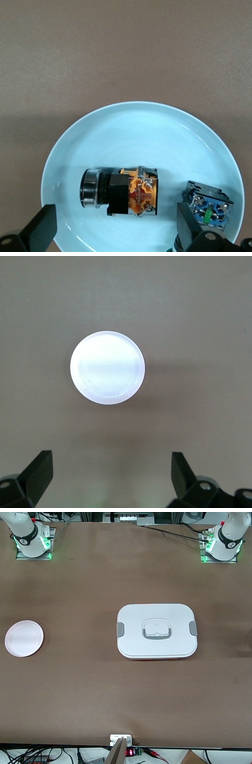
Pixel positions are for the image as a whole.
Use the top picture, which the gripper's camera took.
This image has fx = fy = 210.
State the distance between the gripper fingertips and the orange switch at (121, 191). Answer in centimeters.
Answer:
1.5 centimeters
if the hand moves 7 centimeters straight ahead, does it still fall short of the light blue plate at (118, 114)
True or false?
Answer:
false
